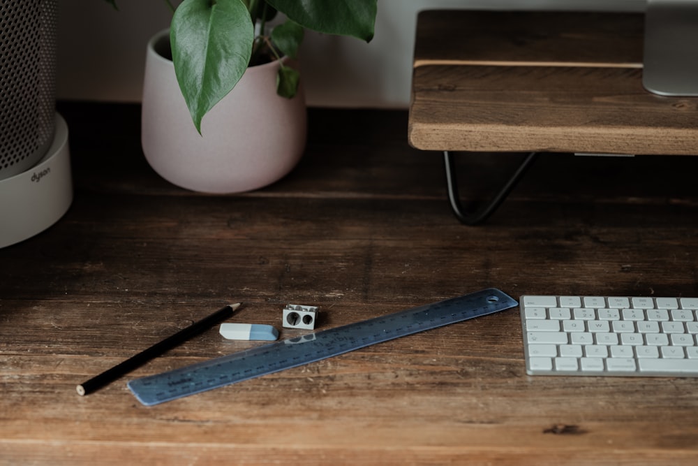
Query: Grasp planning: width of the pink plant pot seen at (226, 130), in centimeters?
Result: roughly 14.8 cm
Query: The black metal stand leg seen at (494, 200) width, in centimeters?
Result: 8.7 cm
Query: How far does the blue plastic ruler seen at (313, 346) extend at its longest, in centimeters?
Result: close to 29.7 cm
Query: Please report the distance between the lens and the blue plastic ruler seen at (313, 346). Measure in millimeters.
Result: 919 mm or so.
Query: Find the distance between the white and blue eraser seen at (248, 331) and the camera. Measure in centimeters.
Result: 92.6 cm.
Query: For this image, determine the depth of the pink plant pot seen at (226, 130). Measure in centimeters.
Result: It's 104.2 cm away.
